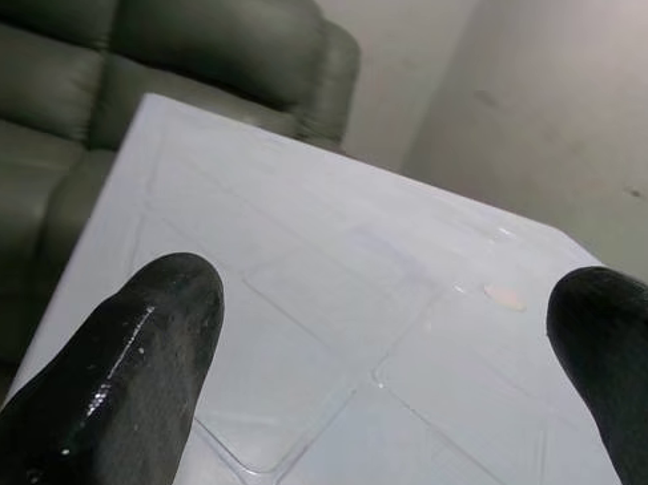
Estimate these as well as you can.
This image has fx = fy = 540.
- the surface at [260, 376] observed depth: 11.2 inches
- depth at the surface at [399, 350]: 14.5 inches
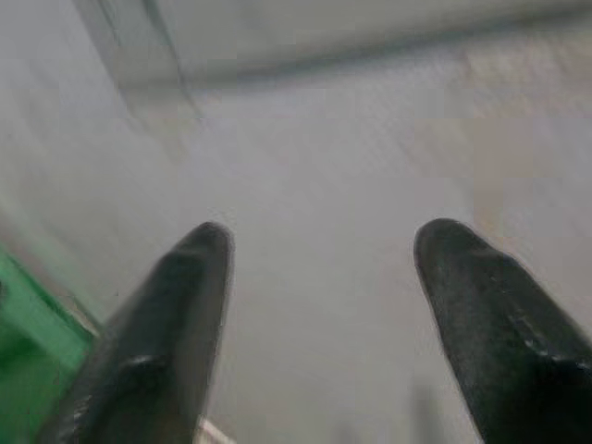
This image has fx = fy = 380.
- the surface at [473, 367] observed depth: 2.8 inches
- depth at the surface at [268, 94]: 6.8 inches
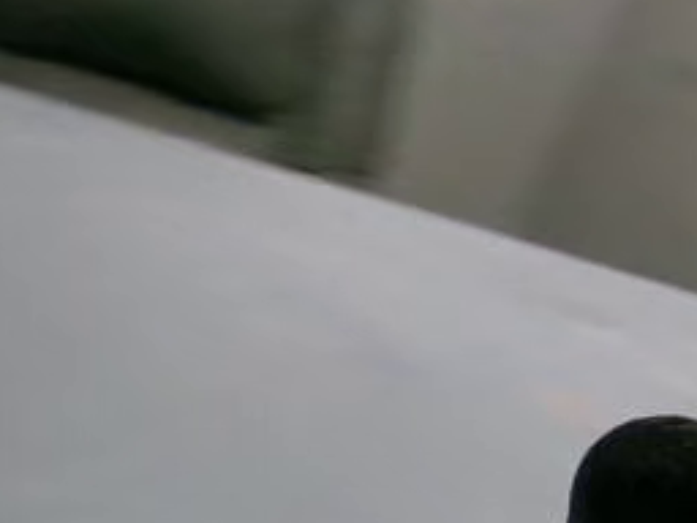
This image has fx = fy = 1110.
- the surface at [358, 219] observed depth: 33.6 inches
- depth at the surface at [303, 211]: 32.8 inches
